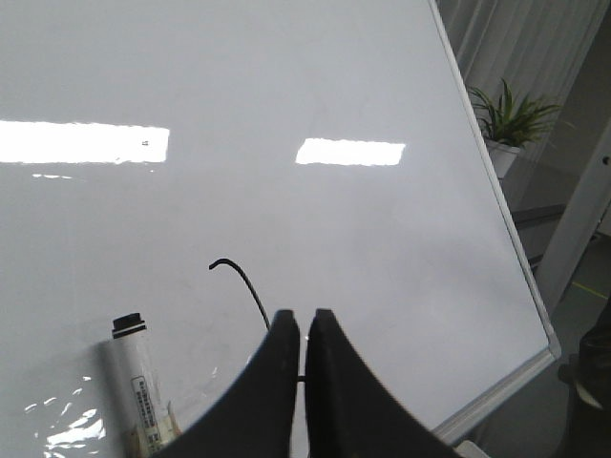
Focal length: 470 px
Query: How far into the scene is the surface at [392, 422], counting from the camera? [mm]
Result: 70 millimetres
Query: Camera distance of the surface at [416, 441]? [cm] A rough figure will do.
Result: 7 centimetres
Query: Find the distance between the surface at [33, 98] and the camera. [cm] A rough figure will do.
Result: 25 centimetres
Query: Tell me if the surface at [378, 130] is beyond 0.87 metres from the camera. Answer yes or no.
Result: No
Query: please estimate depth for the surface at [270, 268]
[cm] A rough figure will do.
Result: 33 centimetres
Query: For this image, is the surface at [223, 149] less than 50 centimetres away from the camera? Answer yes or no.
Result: Yes
